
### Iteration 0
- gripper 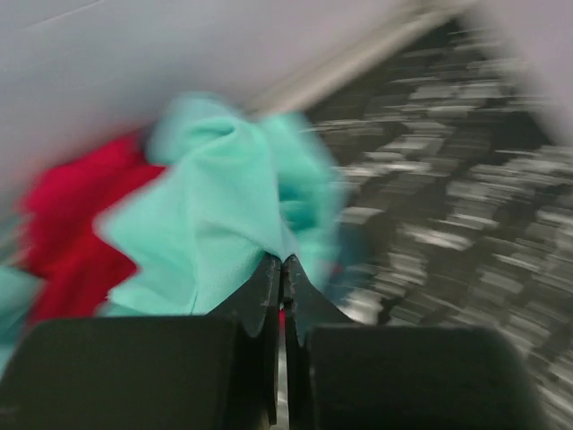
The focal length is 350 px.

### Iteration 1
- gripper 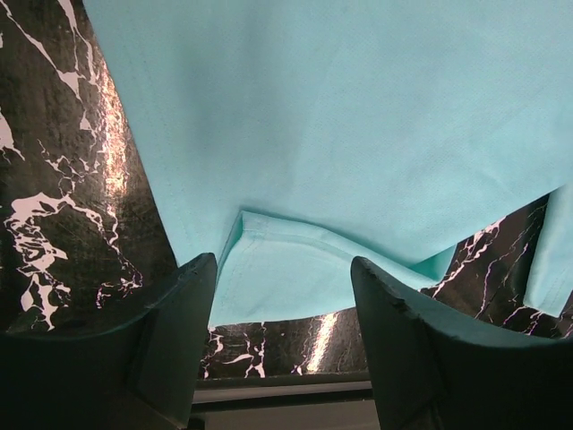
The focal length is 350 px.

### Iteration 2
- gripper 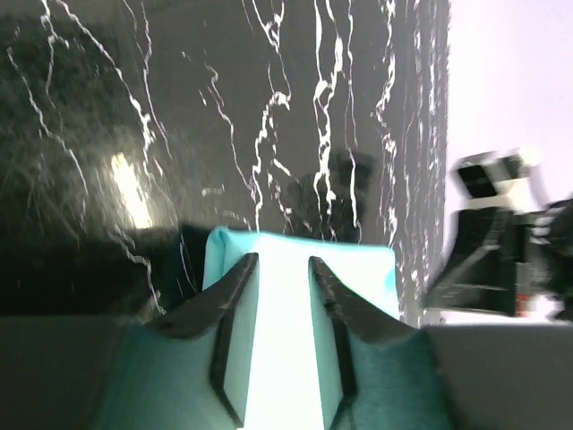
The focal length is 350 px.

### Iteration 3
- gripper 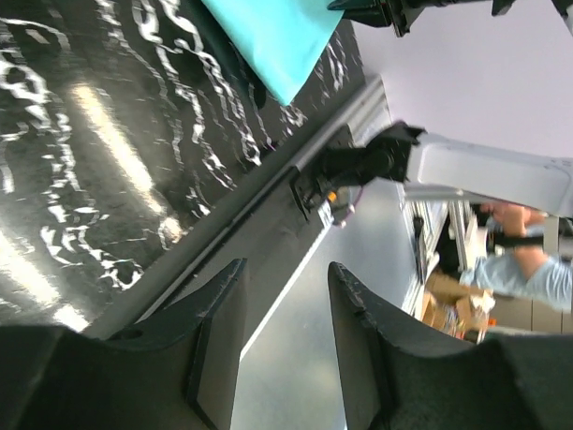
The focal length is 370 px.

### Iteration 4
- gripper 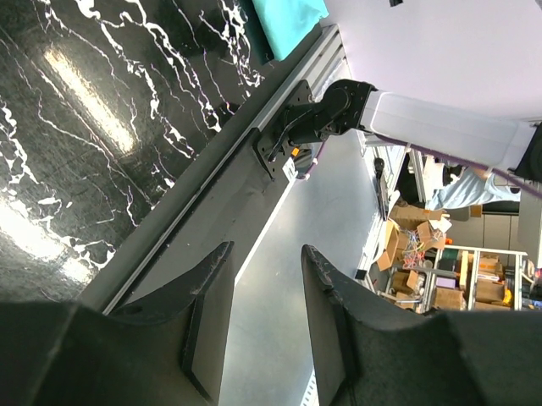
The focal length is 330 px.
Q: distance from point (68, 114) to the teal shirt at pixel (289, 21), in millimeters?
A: 356 mm
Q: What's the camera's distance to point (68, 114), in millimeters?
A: 283 mm
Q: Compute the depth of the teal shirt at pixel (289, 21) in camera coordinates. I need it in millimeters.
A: 496 mm
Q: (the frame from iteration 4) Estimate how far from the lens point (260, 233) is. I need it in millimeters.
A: 509 mm
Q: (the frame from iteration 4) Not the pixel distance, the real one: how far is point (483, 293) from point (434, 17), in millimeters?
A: 4082 mm
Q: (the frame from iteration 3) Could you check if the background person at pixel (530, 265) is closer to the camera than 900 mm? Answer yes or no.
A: no
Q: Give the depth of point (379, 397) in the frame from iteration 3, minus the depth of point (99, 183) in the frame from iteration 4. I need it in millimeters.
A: -247 mm
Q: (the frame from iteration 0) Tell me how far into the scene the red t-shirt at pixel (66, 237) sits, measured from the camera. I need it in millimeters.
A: 323 mm
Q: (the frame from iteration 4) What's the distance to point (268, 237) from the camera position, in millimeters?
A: 528 mm
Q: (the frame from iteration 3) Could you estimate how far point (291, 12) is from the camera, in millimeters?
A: 436 mm
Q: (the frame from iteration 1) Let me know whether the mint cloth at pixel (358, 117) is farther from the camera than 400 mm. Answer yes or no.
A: no
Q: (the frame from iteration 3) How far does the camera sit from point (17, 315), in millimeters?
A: 260 mm
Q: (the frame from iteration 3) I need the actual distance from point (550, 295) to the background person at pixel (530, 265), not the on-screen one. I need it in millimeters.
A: 122 mm
